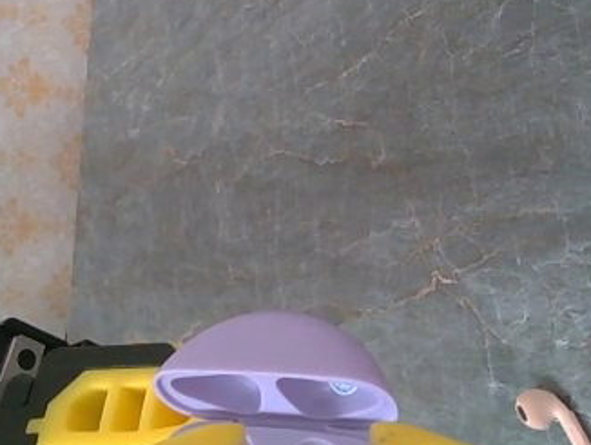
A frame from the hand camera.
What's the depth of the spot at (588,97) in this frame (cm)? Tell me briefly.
The depth is 26.5 cm.

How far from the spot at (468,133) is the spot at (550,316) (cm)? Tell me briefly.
Roughly 8.6 cm in a straight line.

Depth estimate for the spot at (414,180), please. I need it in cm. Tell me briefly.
Its depth is about 33.6 cm.

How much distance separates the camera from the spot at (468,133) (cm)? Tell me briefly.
Estimated at 31.0 cm.

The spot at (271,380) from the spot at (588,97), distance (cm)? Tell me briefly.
The distance is about 19.4 cm.

